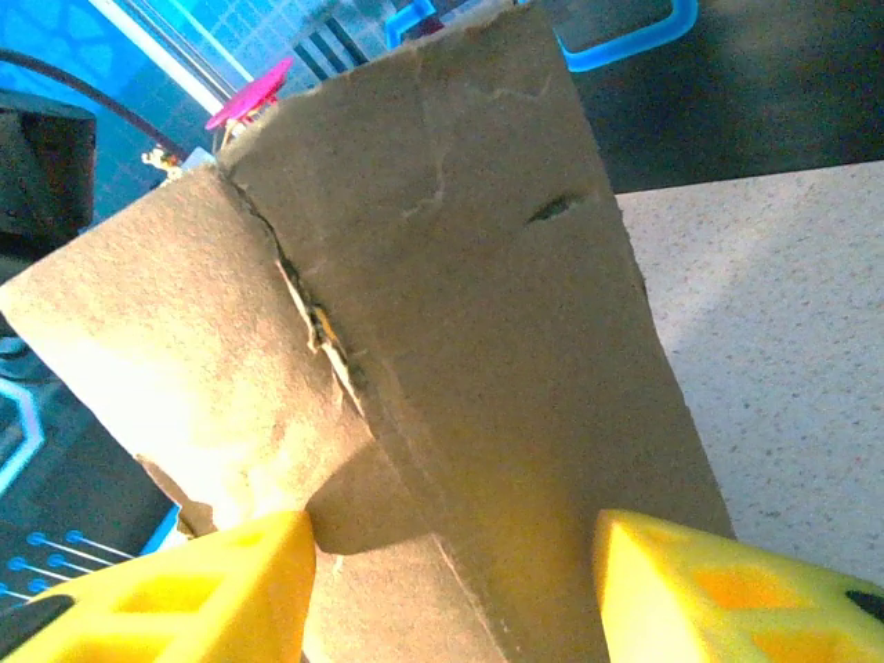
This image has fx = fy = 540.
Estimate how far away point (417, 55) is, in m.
0.075
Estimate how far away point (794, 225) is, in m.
0.411
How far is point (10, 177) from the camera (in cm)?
25.3
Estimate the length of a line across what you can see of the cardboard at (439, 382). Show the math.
Physical span ≈ 9.3 cm
Opposite edges: (184, 495), (644, 292)
Span in the image = √((644 - 184)² + (495 - 292)²) = 503 px
